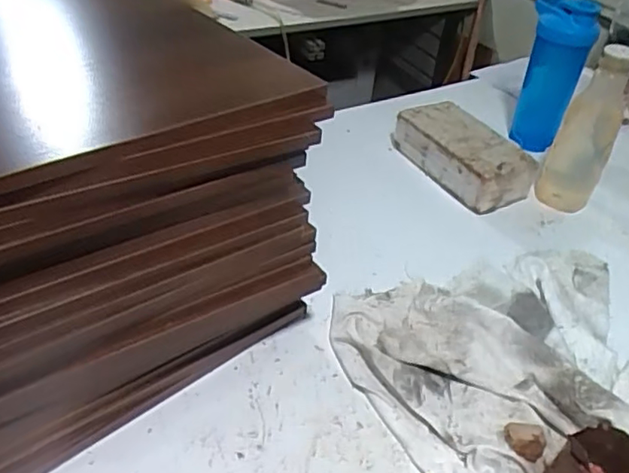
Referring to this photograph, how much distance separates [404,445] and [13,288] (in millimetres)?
352

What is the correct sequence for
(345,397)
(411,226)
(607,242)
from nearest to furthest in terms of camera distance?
1. (345,397)
2. (607,242)
3. (411,226)

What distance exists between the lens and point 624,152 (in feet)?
3.28

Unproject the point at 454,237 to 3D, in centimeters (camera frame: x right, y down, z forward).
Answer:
(20.8, 0.2, 88.4)

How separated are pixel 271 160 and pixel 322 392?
0.810ft

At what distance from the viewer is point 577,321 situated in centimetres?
65.6

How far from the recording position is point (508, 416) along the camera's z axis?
54.8 cm

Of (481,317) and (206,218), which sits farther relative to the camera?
(481,317)

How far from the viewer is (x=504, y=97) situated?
3.974ft

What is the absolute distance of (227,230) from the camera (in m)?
0.49

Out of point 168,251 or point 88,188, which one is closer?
point 88,188

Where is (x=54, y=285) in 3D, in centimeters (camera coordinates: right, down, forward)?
(-18.3, 3.4, 41.8)

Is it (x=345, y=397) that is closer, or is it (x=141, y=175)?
(x=141, y=175)

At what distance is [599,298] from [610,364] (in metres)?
0.12

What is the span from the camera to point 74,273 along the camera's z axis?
1.387 ft

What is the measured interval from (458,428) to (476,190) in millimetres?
362

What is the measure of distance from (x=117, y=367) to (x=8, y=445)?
0.322 ft

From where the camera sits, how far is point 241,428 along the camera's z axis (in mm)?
540

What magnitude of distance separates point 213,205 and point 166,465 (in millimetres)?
226

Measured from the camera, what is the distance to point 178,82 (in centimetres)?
80.9

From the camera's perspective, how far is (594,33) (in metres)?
0.83

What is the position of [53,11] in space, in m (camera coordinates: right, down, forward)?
(-1.101, -0.946, 2.501)

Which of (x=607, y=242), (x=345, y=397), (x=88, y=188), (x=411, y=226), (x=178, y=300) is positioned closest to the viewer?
(x=88, y=188)
